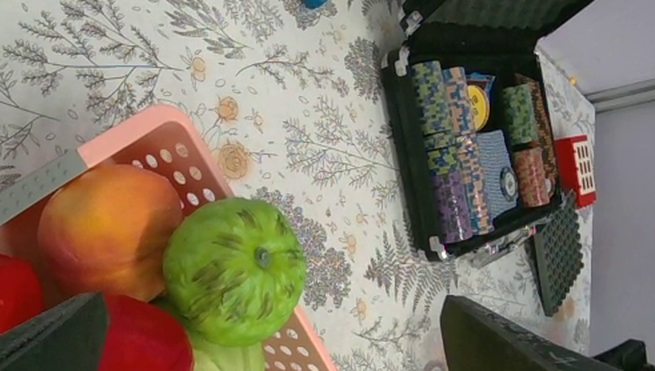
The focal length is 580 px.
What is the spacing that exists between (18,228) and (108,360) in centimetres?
13.0

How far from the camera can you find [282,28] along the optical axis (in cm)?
48.8

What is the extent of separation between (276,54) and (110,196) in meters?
0.240

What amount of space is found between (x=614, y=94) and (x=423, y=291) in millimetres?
608

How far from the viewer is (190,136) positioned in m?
0.306

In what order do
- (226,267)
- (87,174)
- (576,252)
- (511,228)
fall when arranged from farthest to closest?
(576,252), (511,228), (87,174), (226,267)

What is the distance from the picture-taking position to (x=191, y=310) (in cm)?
25.7

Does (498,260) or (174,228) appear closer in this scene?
(174,228)

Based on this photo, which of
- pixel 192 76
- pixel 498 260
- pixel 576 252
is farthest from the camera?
pixel 576 252

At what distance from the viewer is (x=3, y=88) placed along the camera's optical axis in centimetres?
31.6

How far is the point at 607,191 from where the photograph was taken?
969mm

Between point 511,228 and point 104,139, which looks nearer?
point 104,139

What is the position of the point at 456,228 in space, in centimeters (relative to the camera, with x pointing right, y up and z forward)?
(12.3, -4.3, 56.4)

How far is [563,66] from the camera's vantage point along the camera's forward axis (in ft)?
3.092

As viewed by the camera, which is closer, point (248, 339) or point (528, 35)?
point (248, 339)

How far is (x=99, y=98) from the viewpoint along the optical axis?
35.9 centimetres

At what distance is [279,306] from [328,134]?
263mm

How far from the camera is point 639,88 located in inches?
38.18

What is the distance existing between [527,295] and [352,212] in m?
0.342

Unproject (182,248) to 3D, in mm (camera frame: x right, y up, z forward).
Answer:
(-68, -30, 262)

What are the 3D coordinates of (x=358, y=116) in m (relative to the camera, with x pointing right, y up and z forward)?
(0.027, 0.063, 0.544)

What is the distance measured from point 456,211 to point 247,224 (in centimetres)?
33.6

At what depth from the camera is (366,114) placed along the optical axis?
21.80 inches
